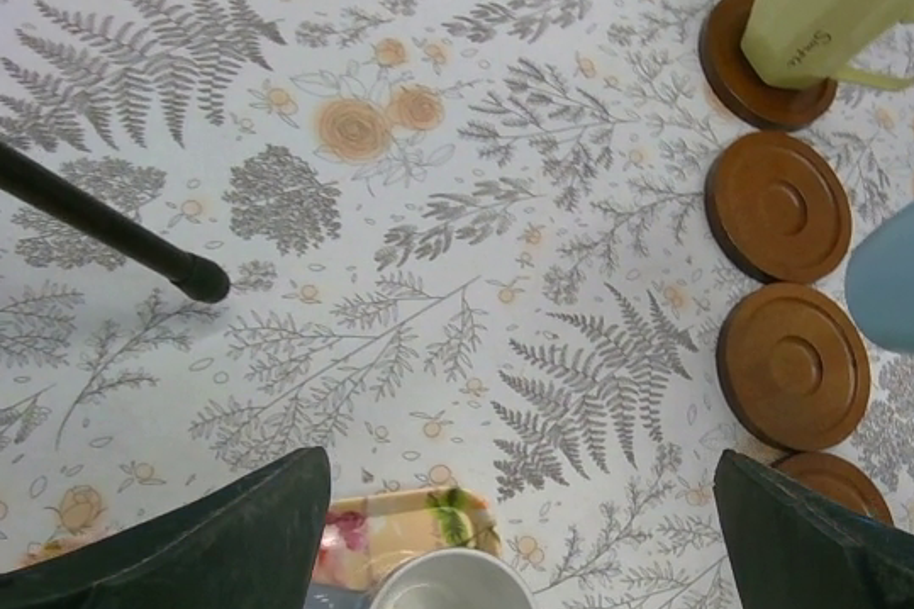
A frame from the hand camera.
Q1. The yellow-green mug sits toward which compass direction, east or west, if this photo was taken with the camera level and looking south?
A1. west

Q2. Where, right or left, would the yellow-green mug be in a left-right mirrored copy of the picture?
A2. left

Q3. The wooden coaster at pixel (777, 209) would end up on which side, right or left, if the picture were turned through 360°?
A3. right

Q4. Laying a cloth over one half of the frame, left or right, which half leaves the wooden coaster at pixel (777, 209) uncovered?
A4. left

